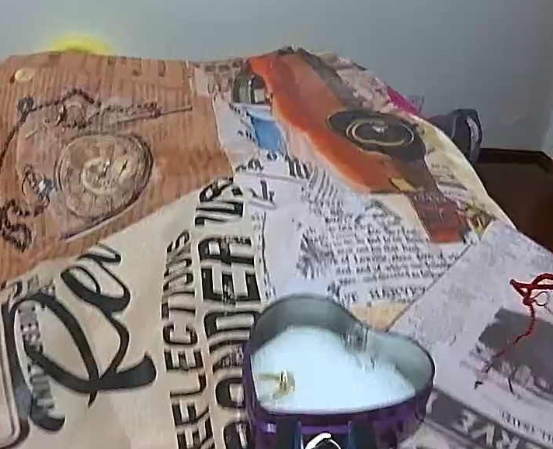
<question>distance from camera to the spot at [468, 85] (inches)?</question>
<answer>71.9 in.</answer>
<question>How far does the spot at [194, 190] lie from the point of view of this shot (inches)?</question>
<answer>21.1 in.</answer>
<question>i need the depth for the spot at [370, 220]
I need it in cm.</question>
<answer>41.0 cm.</answer>
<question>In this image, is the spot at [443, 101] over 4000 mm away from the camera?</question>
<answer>No.</answer>
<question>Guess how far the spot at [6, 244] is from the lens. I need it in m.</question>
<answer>0.505 m.</answer>
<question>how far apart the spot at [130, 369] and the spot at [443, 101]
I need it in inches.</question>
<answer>73.0 in.</answer>
